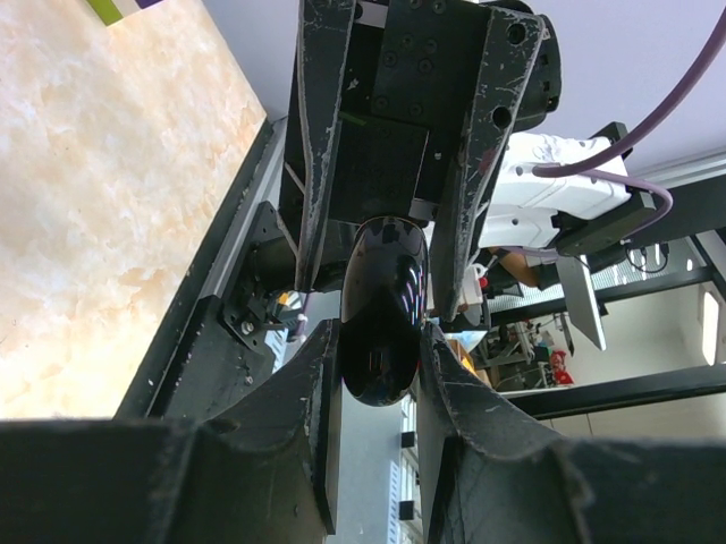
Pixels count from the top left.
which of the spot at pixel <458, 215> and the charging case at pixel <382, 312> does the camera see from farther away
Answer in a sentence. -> Comparing how far the spot at pixel <458, 215> and the charging case at pixel <382, 312> are from the camera, the farther is the spot at pixel <458, 215>.
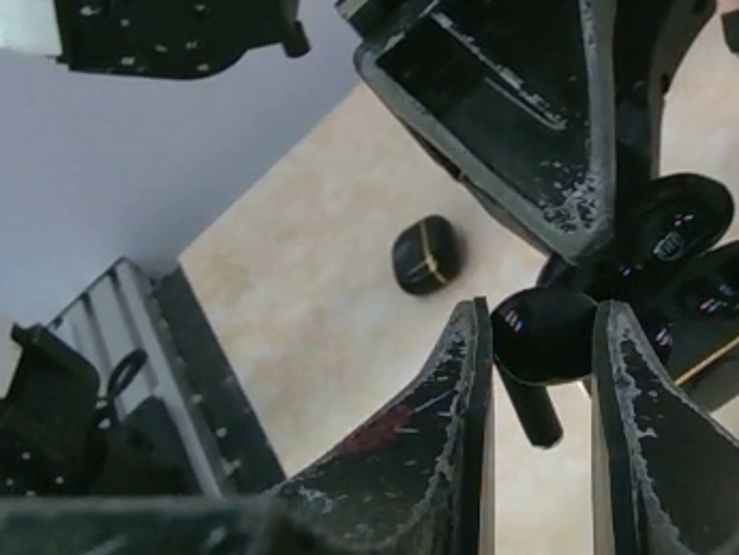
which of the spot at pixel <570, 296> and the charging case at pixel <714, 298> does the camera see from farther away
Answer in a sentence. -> Comparing how far the spot at pixel <570, 296> and the charging case at pixel <714, 298> are from the camera, the farther is the charging case at pixel <714, 298>.
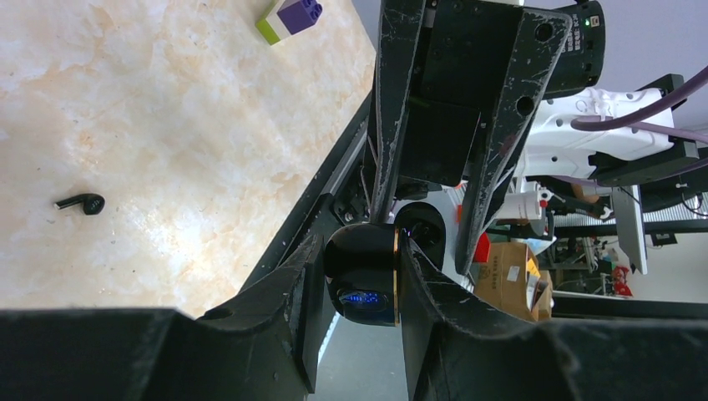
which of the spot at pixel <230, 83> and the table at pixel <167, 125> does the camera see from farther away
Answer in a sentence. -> Comparing how far the spot at pixel <230, 83> and the table at pixel <167, 125> are from the camera, the farther is the spot at pixel <230, 83>.
